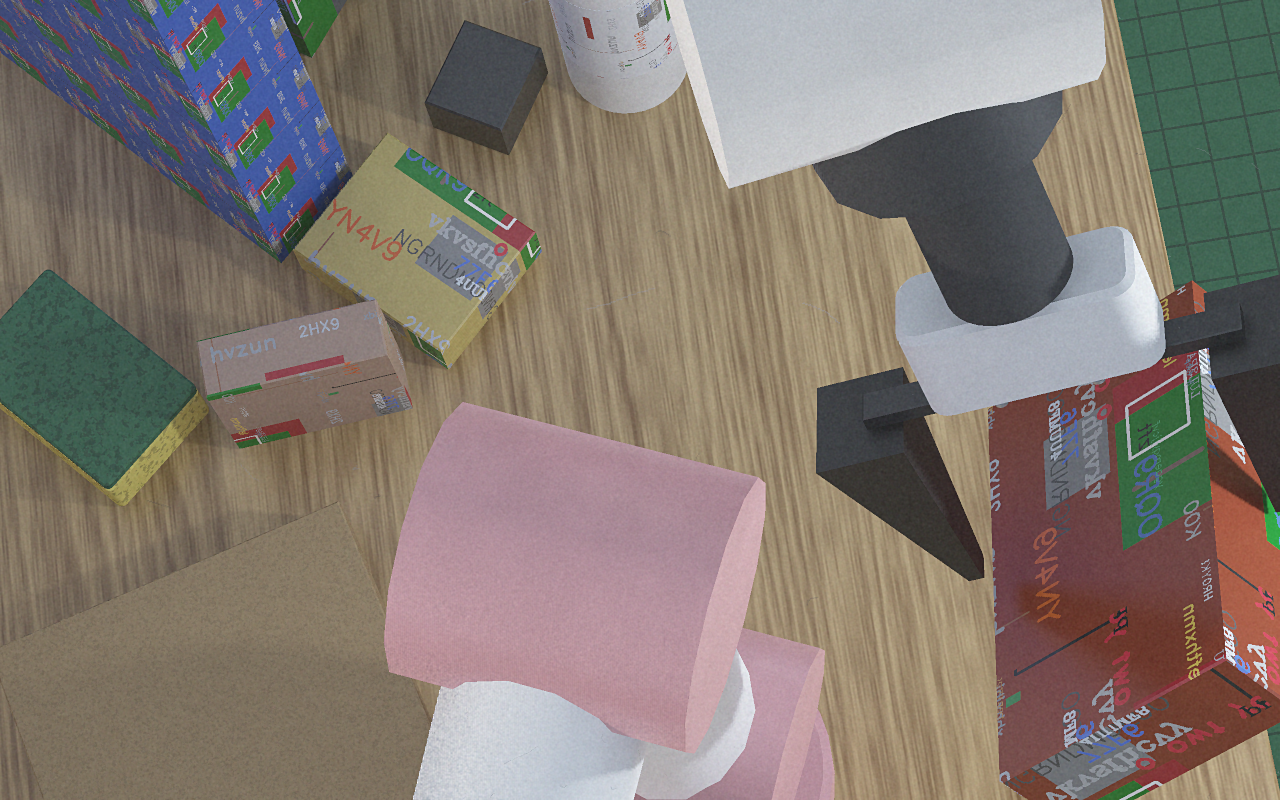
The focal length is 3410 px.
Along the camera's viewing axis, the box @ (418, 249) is 159.9 cm out.
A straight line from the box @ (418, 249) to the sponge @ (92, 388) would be 16.4 cm long.
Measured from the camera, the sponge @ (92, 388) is 158.2 cm away.
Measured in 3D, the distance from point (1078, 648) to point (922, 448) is 8.8 cm.
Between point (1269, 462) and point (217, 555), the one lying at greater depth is point (217, 555).
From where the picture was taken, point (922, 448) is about 119.2 cm away.
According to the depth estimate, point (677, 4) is 102.2 cm from the camera.
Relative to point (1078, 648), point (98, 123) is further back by 46.6 cm.
